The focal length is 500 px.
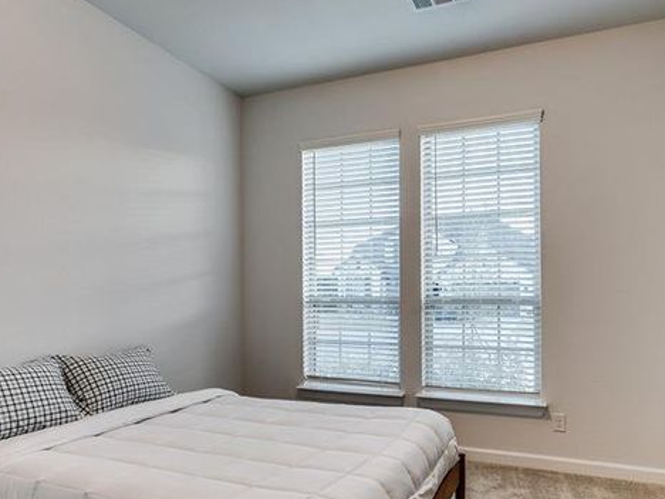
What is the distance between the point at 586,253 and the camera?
316 cm

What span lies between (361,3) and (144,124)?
162cm

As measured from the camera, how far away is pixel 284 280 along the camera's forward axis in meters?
4.19

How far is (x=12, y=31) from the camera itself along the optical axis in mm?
2807

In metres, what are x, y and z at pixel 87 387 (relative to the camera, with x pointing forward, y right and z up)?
(2.66, -1.27, -0.74)

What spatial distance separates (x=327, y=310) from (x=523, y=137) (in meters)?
1.96

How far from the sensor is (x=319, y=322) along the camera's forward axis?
405cm

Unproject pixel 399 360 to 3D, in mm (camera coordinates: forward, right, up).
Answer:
(3661, 525, -853)

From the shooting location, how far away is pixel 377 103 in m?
3.90

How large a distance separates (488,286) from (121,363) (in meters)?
2.40

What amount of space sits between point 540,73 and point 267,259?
2.50 metres

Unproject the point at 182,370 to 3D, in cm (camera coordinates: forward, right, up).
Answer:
(367, -108, -91)

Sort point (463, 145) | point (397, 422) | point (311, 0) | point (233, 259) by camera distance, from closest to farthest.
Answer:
point (397, 422) < point (311, 0) < point (463, 145) < point (233, 259)

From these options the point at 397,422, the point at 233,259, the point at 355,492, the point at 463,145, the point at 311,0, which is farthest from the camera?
the point at 233,259

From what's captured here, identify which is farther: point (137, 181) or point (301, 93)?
point (301, 93)

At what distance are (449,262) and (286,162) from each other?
1.62 meters

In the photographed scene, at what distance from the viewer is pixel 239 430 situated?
2.24m

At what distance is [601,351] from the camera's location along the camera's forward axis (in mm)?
3064

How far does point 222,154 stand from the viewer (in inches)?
166

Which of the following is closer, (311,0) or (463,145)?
(311,0)

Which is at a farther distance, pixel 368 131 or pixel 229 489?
pixel 368 131

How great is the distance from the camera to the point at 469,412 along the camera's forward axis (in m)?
3.40

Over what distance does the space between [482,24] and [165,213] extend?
8.07 feet
